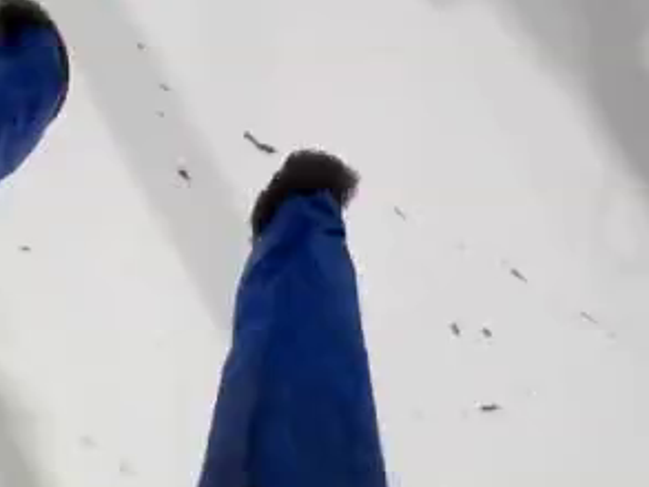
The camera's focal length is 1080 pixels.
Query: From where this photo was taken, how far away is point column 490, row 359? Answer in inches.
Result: 11.6in.
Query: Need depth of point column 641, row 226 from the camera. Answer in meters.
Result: 0.259m.
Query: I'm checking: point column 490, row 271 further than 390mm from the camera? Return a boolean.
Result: False
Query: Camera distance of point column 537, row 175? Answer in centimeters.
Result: 26.5cm.
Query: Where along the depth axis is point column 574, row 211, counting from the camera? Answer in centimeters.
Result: 26.5cm.
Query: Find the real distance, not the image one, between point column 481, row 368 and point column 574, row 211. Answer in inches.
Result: 2.2in.
